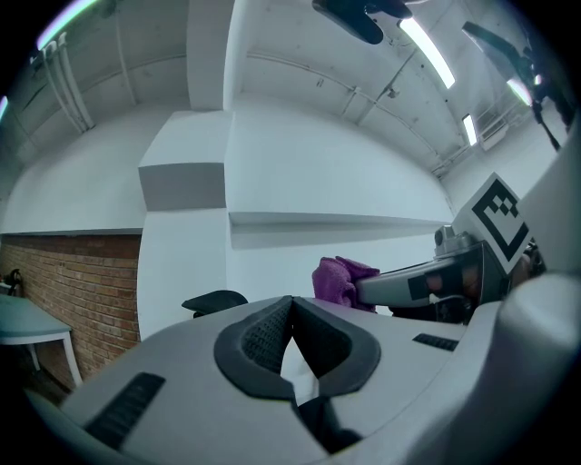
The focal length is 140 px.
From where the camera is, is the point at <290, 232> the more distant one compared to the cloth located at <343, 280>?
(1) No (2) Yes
(2) Yes
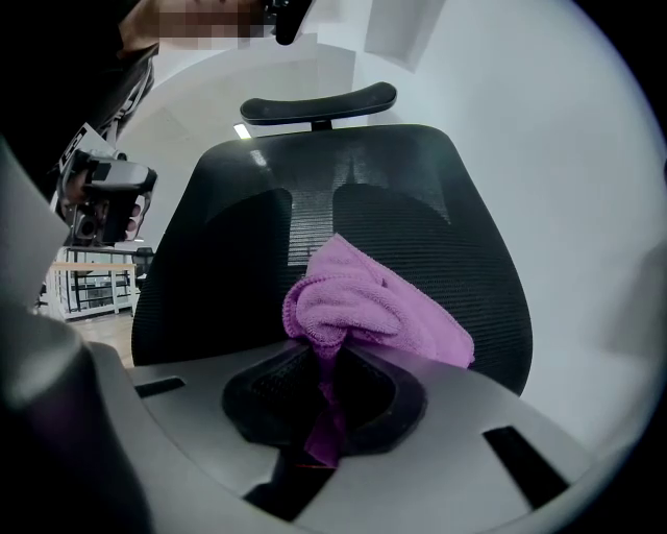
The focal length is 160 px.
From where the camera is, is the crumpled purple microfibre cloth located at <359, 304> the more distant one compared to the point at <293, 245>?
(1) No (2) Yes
(1) No
